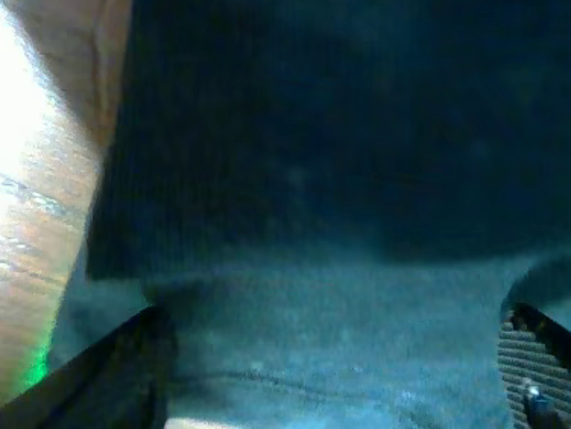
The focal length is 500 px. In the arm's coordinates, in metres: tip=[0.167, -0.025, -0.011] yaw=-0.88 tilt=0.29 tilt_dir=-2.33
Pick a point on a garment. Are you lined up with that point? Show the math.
Garment: at (471, 111)
Going straight down, the gripper lands at: (331, 316)
Error right in the picture ≈ 0.019 m
Error up in the picture ≈ 0.049 m
Picture right, in the arm's axes = (cos(yaw), sin(yaw)) = (cos(-0.88), sin(-0.88)) = (0.637, -0.771)
Picture up, in the arm's axes = (-sin(yaw), cos(yaw)) = (0.771, 0.637)
Move = error right × picture right + error up × picture up = 0.019 × (0.637, -0.771) + 0.049 × (0.771, 0.637) = (0.050, 0.017) m
Goal = tip + move = (0.167, -0.025) + (0.050, 0.017) = (0.217, -0.008) m
Distance to move = √(0.050² + 0.017²) = 0.053 m
Lined up (within 0.02 m)? 0.053 ≥ 0.02, so no
